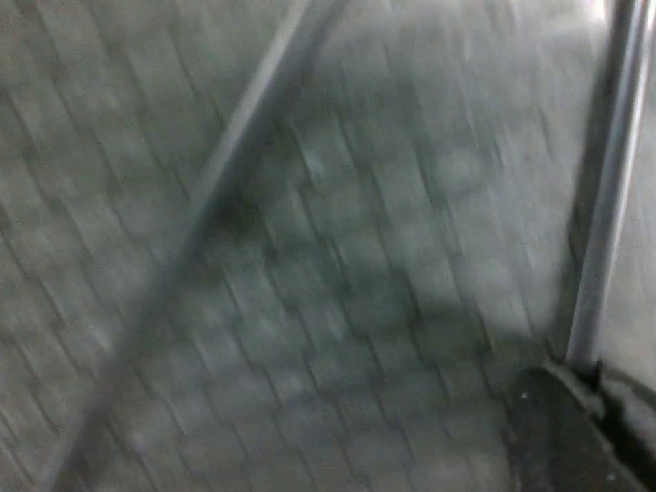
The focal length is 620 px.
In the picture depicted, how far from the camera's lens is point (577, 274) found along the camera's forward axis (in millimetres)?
115

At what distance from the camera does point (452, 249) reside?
0.374ft

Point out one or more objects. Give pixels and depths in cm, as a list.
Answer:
- loose chopstick (221, 170): 11.0 cm
- held chopstick (604, 205): 11.1 cm

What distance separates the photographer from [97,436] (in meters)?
0.126

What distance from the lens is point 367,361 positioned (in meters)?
0.121

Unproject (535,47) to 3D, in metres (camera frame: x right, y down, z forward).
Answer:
(0.035, -0.033, 0.103)

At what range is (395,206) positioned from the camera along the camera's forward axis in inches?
4.39

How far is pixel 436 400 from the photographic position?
0.406 ft

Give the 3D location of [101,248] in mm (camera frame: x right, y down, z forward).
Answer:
(-41, 0, 114)

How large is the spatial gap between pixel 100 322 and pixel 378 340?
53 millimetres

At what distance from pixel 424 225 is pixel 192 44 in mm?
50

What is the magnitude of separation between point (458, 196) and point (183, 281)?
0.053m

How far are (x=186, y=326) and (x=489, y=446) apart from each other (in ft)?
0.218

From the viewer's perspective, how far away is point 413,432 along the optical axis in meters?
0.126

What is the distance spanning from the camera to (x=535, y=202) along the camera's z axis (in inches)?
4.38
